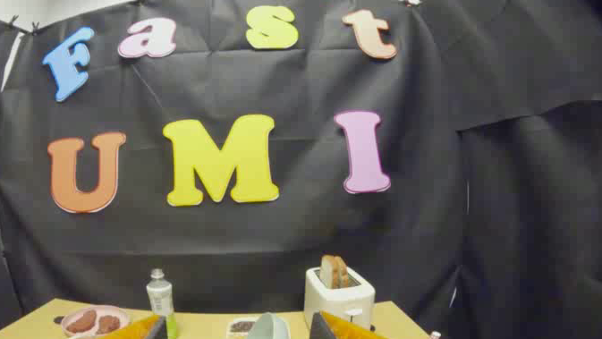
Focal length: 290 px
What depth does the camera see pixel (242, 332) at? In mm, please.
590 mm.

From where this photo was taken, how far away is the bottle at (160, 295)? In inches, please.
21 in.

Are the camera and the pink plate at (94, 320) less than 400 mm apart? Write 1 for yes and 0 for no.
0

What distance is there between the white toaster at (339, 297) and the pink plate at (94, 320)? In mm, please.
655 mm.

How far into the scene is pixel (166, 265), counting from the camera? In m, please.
0.78 m.

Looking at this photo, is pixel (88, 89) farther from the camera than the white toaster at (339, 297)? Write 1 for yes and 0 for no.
1

